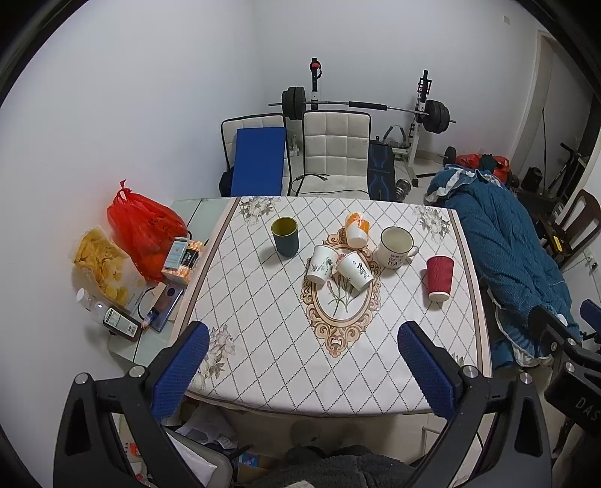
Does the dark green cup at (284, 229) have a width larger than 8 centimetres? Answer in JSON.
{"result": false}

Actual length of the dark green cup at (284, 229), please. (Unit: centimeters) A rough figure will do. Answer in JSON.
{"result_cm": 11}

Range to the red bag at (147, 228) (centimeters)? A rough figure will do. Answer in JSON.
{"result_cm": 60}

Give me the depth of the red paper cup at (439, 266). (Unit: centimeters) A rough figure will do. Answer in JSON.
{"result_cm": 54}

